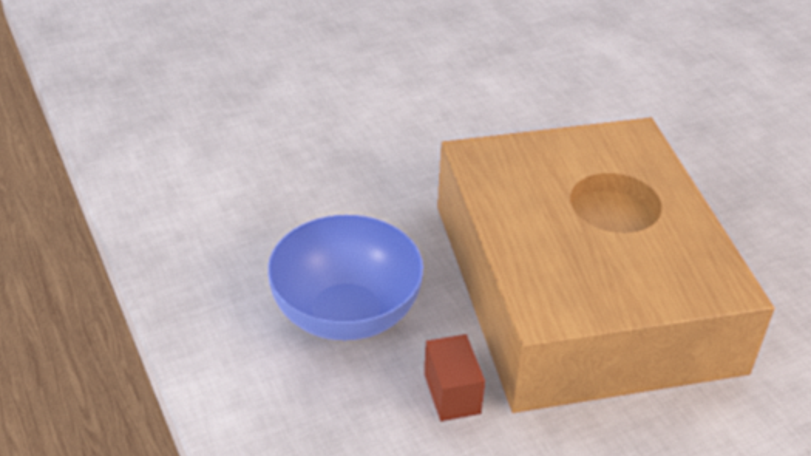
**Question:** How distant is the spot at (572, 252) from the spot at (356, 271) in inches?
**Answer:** 5.1

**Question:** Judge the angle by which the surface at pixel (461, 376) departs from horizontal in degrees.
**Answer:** 1

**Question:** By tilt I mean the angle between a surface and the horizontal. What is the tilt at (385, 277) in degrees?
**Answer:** 39

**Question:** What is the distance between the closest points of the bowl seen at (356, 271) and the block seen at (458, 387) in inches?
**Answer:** 0.8

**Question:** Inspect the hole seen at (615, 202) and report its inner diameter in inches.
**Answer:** 2.1

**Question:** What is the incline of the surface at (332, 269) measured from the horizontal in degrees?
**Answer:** 37

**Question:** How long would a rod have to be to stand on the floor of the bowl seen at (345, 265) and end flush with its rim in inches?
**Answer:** 1.3

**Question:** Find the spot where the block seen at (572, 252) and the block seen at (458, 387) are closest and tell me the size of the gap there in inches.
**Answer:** 0.6

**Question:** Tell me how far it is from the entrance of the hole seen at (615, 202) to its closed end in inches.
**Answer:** 0.5

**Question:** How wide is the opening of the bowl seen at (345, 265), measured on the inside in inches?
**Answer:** 3.3

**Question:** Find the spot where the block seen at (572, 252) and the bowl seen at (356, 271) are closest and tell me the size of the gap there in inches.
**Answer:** 1.2

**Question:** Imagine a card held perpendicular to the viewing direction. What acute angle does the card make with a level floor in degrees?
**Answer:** 48

